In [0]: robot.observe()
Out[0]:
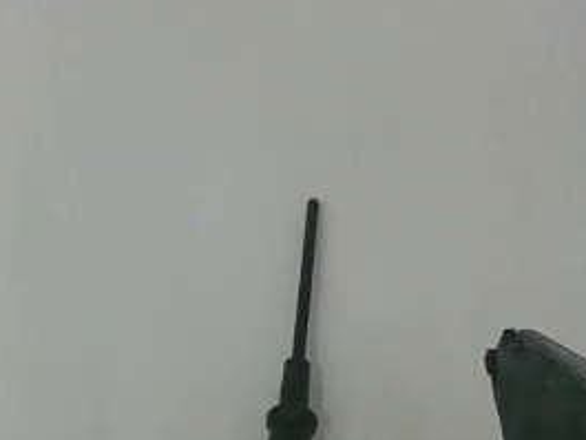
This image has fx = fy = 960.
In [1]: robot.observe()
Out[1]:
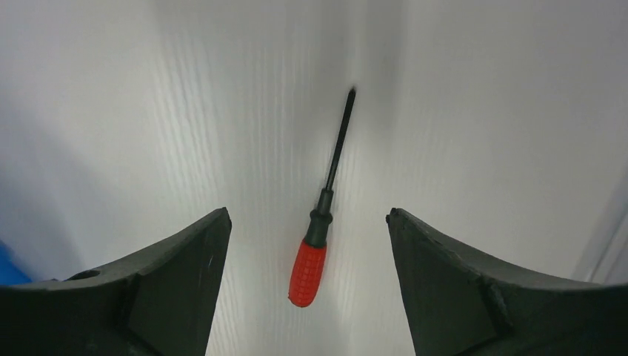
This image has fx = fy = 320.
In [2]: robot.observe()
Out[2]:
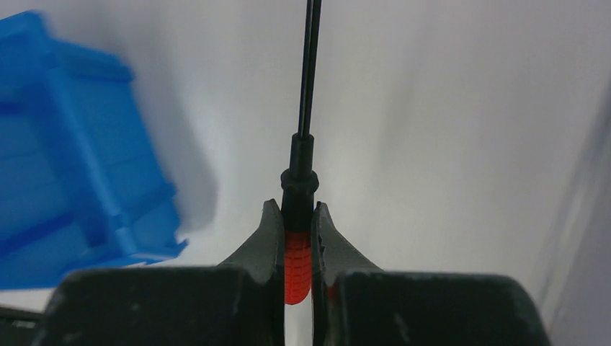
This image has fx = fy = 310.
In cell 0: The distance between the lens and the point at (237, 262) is 34 centimetres.
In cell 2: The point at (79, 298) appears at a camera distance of 3 centimetres.
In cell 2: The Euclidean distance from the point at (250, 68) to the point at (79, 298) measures 34 centimetres.
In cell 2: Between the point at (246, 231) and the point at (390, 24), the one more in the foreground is the point at (390, 24).
